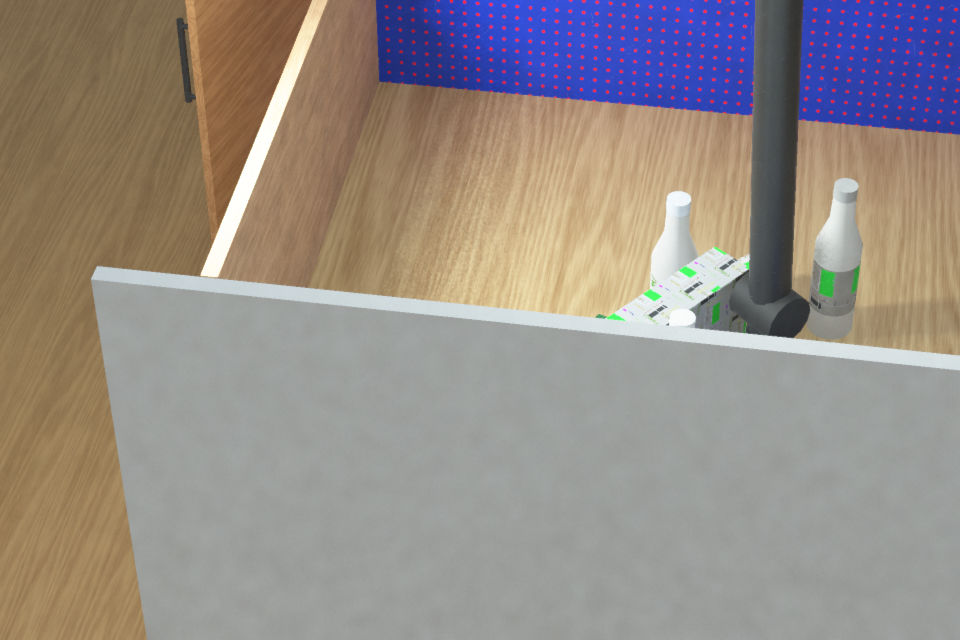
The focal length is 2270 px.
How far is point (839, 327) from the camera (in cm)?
295.8
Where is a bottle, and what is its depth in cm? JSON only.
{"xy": [836, 267], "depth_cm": 289.1}
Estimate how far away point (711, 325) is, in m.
2.786
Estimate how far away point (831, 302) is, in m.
2.929
